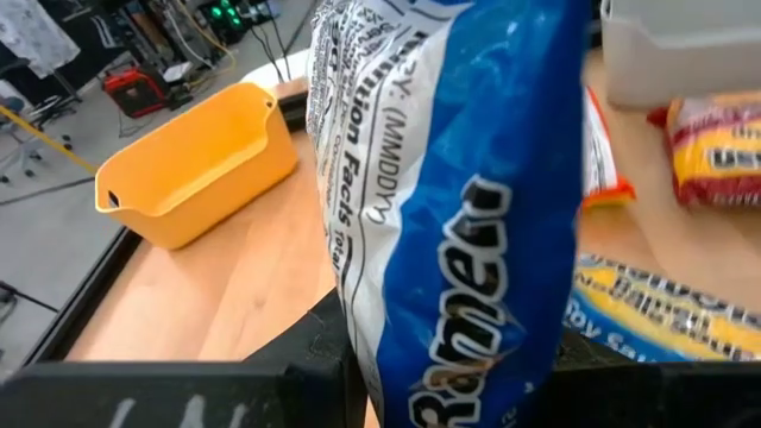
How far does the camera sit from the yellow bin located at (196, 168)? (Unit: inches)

That's 19 in.

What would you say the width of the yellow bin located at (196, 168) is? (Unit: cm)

I'd say 18 cm.

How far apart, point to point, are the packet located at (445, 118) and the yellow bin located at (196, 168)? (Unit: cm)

Looks like 49 cm.

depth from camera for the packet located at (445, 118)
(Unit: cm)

Roughly 5 cm.

